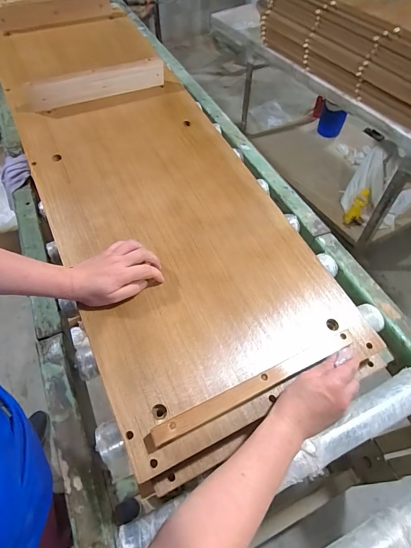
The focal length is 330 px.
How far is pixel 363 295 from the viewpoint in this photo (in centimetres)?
70.4

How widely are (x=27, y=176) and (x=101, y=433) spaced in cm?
72.0

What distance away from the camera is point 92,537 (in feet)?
1.483

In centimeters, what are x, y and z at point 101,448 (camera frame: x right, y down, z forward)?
(-16.9, 28.2, 51.8)

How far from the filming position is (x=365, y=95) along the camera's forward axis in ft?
3.866

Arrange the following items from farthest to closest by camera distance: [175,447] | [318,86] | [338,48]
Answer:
[318,86], [338,48], [175,447]

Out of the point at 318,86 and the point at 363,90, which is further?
the point at 318,86

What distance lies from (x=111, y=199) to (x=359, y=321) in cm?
48.0

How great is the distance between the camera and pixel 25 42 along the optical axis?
0.856 m

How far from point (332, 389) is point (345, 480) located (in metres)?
0.728

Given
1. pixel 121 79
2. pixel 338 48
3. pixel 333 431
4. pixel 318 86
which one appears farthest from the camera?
pixel 318 86

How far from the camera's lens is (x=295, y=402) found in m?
0.405

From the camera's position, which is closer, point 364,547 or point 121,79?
point 364,547

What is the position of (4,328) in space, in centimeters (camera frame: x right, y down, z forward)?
(-87.2, 23.6, 138.8)

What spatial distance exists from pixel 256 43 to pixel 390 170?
33.20 inches

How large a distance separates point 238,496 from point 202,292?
0.280m

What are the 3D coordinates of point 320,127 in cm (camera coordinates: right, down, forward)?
(72.5, -92.6, 209.3)

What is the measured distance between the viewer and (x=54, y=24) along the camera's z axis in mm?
907

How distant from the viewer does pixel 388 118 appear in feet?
3.699

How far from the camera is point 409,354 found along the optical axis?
643mm

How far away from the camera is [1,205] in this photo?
1281 mm

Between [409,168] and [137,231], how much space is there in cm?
107.3
